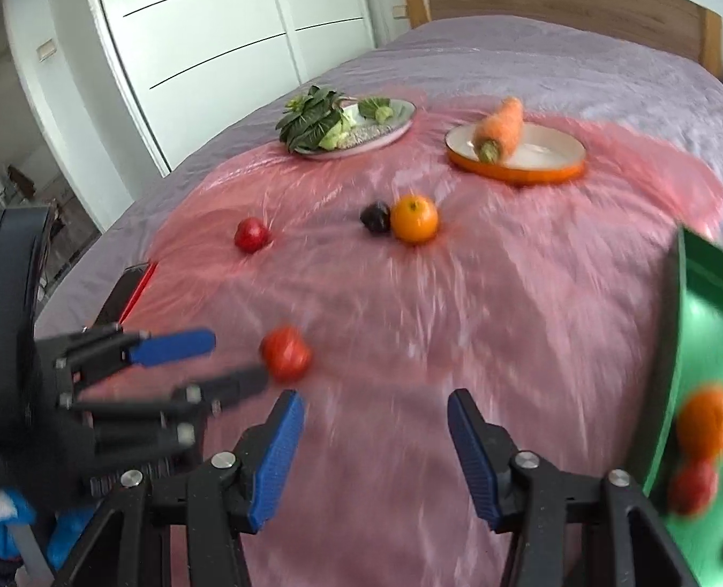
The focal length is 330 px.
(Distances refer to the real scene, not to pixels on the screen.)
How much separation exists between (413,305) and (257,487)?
16.3 cm

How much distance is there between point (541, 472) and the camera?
6.4cm

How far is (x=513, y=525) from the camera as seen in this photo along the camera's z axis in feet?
0.192

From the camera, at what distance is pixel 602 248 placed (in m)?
0.200

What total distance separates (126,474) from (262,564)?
0.364ft

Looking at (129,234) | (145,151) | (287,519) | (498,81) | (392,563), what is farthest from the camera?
(145,151)

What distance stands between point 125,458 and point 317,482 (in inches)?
4.00

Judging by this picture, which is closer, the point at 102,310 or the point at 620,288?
the point at 620,288

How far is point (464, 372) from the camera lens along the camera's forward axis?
0.570 ft

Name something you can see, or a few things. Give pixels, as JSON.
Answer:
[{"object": "green tray", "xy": [677, 359]}]

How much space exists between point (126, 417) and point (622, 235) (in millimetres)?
342

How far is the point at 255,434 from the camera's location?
3.51 inches

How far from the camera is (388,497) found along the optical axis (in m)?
0.139

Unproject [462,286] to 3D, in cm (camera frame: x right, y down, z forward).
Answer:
(6.7, -0.5, 21.3)

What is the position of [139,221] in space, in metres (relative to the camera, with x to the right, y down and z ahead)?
(-0.363, -0.122, 0.442)

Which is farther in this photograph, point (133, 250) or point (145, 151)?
point (145, 151)

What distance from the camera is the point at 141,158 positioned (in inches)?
34.12

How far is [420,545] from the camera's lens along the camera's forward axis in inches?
4.65
